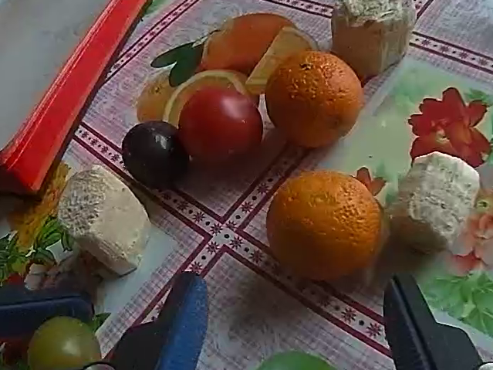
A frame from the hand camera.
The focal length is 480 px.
Question: From the viewpoint of someone looking back toward the camera, is the orange @ (325, 224) left of the red tomato @ (218, 123)?
Answer: Yes.

Question: If you tore the picture into two strips with a vertical tear separating the red tomato @ (218, 123) from the orange @ (325, 224), which strip would the red tomato @ (218, 123) be on, the right or left strip?
Answer: Left.

